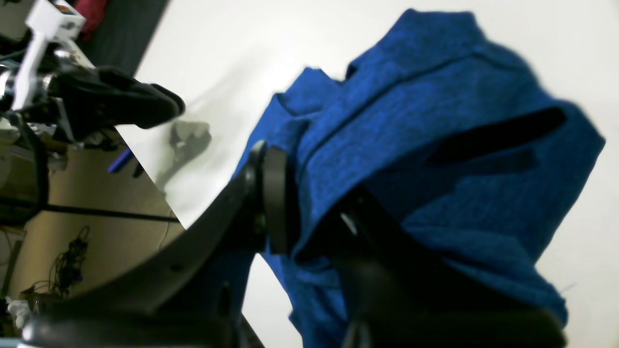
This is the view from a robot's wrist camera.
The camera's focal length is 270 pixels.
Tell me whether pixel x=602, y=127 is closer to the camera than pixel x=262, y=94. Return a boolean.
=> True
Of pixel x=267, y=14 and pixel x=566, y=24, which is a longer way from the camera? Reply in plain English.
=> Pixel x=267, y=14 is farther.
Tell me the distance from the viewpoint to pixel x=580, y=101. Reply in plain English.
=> Around 5.3 inches.
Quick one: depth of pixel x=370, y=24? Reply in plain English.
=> Somewhere near 8.6 inches.
